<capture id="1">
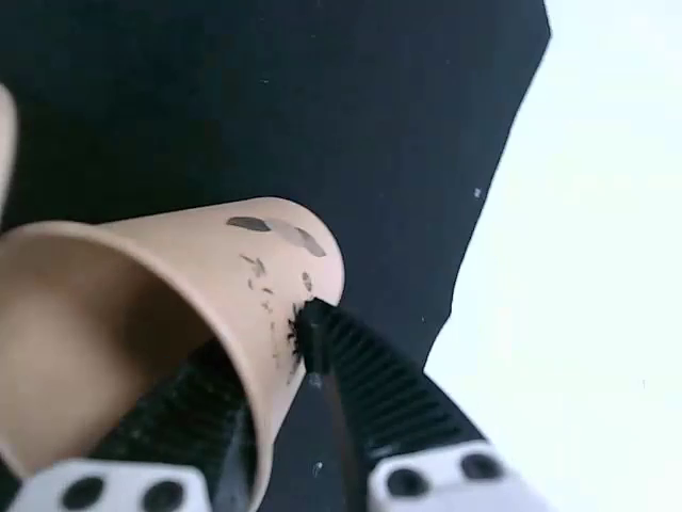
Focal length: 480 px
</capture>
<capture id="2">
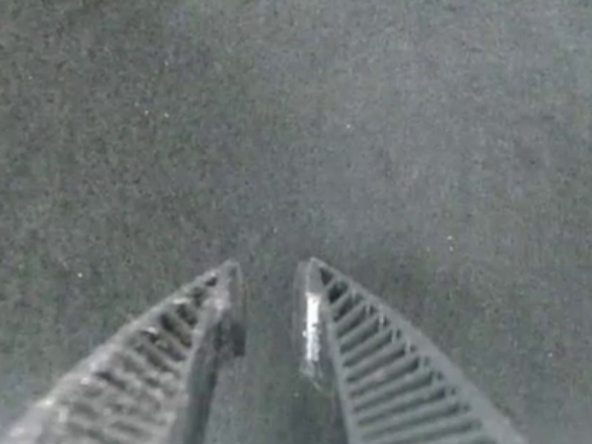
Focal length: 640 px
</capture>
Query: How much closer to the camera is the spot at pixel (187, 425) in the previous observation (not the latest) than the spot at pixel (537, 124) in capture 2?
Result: 10.1 cm
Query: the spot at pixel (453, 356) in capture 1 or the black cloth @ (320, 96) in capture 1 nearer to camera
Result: The black cloth @ (320, 96) in capture 1
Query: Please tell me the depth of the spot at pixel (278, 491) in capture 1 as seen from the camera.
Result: 23.2 cm
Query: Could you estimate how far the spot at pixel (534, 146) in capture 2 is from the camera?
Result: 18.9 cm
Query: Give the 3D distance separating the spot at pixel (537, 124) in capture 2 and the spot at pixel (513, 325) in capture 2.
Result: 6.0 cm
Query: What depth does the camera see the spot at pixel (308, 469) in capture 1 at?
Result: 24.8 cm
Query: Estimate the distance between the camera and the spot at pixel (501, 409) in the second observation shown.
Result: 17.0 cm
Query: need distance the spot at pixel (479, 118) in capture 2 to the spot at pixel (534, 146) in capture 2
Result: 1.9 cm
